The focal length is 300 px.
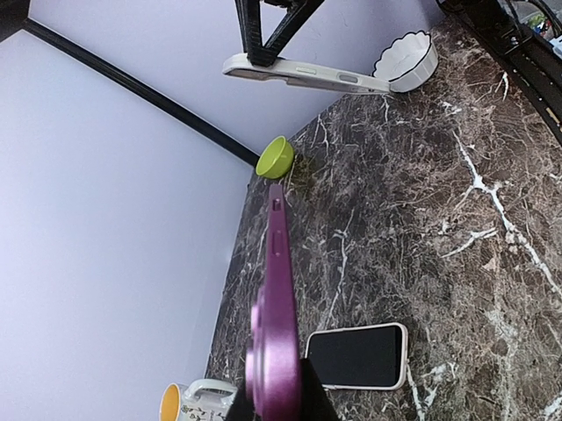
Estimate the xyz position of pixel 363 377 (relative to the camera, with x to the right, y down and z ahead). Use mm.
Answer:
(99, 186, 292)

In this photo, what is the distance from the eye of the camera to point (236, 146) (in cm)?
96.9

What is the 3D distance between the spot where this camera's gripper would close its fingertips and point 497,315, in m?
0.24

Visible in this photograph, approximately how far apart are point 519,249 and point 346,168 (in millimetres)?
349

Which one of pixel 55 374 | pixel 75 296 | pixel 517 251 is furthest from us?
pixel 75 296

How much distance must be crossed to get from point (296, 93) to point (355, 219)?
485 millimetres

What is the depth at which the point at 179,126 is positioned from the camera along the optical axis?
34.66 inches

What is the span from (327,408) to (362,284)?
0.34 m

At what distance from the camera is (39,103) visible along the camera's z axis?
606 mm

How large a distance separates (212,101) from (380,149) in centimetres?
57.7

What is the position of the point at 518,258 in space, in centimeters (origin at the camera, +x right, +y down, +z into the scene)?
(23.6, 4.6, 22.2)

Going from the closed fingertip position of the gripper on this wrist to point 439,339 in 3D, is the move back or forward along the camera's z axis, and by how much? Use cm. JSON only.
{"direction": "forward", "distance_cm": 16.2}

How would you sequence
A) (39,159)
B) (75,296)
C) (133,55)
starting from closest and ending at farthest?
(75,296)
(39,159)
(133,55)

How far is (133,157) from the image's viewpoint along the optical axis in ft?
2.43

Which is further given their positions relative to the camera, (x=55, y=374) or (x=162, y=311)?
(x=162, y=311)

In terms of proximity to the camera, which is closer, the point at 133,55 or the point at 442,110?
the point at 442,110

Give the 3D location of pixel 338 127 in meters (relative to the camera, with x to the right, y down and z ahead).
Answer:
(0.140, -0.181, 0.629)

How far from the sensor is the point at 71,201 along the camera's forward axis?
0.59 meters

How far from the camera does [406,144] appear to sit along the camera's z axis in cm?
43.1

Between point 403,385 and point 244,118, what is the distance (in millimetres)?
821

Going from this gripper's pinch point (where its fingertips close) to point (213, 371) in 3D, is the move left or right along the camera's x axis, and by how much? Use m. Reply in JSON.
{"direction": "left", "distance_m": 0.128}

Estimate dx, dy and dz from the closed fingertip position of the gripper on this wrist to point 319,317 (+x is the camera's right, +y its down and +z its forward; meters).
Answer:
(0.063, 0.100, 0.320)

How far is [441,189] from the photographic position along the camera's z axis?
0.34m

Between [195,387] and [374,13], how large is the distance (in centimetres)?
81.8

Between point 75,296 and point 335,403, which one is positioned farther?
point 75,296

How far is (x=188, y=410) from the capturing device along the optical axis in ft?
1.21

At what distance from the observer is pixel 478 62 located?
0.36 metres
